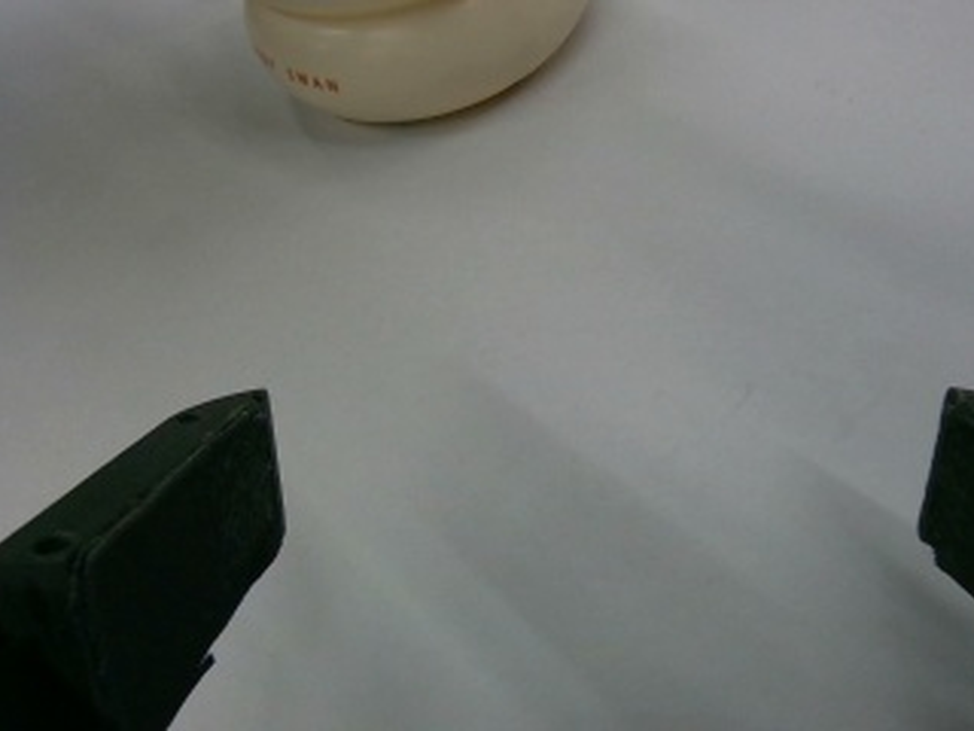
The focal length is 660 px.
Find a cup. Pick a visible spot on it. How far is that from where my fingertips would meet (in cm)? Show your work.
Where the fingertips would meet: pixel (589, 403), depth ≈ 11.2 cm
Cup: pixel (412, 53), depth ≈ 16.2 cm
Ahead = object depth − fingertip depth = 16.2 − 11.2 = 5.0 cm
Right of the fingertips ≈ -4.0 cm
Down from the fingertips ≈ -8.3 cm
Total distance = √(ahead² + right² + down²) = √(5.0² + (-4.0)² + (-8.3)²) = 10.5 cm
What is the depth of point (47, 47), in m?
0.26
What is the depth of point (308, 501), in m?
0.13
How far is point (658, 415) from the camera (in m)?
0.13
